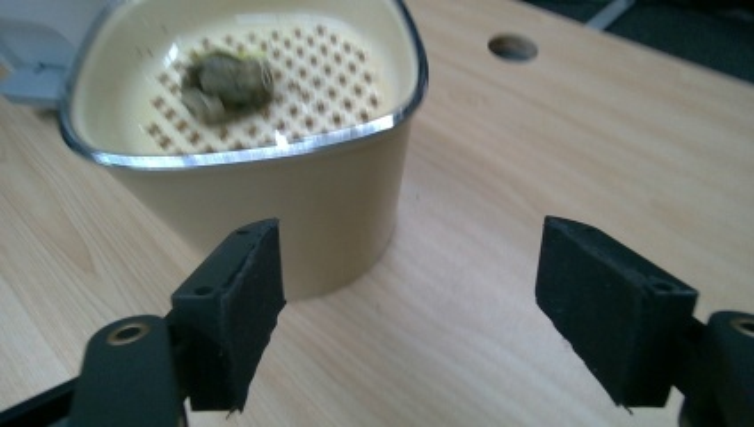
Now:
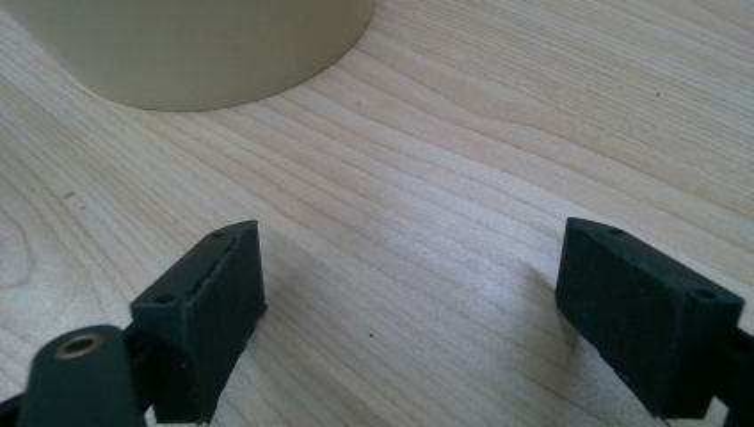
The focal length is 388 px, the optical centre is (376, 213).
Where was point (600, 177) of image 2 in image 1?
[511, 372]
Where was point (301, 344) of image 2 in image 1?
out of view
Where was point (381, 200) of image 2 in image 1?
[386, 375]
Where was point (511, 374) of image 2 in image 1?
out of view
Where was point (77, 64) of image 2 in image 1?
hidden
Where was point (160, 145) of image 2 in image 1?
hidden
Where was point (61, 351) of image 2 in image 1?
on the gripper
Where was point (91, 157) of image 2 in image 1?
hidden
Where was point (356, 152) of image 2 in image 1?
[375, 341]
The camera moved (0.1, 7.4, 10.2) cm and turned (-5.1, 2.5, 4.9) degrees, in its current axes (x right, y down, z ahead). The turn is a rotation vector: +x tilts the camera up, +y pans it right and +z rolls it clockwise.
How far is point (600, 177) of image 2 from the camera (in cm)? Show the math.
In image 1: (511, 372)
Lens distortion: small
Corrected for the turn = (511, 372) rotated by (5.1, -2.5, -4.9) degrees = (500, 320)
Parallax in y = 320 − 177 = 143 px
Pixels from centre = 320 − 213 = 107 px
Depth = (focal length × move down − pixels from centre × move ahead) ÷ parallax = (388 × 7.4 − 107 × 10.2) ÷ 143 = (2871.2 − 1091.4) ÷ 143 = 1779.8 ÷ 143 = 12.4 cm
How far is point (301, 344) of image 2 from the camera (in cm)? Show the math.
In image 1: out of view, so can't triangulate
Estimated depth ≈ 9.7 cm
